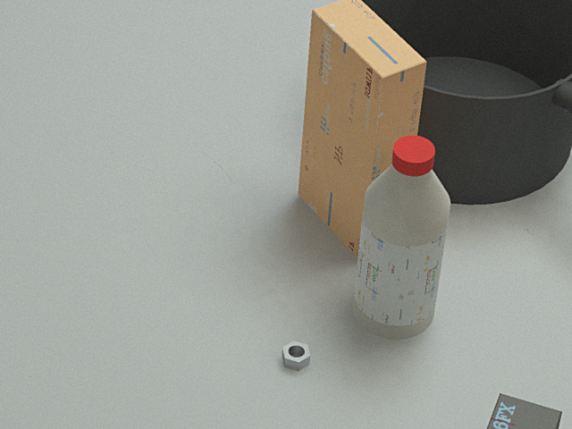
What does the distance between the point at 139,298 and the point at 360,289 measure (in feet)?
0.56

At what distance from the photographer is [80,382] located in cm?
142.6

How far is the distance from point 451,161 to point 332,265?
0.428 ft

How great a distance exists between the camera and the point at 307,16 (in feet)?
5.79

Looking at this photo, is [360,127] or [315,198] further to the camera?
[315,198]

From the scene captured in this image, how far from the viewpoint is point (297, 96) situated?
1.68 m

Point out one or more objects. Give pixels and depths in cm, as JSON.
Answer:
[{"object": "box", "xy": [354, 111], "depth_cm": 145.7}]

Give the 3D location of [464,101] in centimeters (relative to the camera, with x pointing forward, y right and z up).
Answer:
(151.2, 13.9, 8.8)

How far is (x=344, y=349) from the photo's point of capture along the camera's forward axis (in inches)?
57.63

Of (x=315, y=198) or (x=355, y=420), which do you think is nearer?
(x=355, y=420)

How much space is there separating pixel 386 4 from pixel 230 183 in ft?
0.70

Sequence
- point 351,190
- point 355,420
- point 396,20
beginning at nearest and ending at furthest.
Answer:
point 355,420 → point 351,190 → point 396,20

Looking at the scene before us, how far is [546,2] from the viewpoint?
165.2cm

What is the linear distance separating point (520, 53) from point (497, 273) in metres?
0.26

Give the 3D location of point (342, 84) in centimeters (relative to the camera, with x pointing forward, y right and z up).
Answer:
(145.8, 4.3, 9.8)

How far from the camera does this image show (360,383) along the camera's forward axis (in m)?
1.44

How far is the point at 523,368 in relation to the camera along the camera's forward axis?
145.8cm

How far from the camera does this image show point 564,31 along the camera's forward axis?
5.400ft
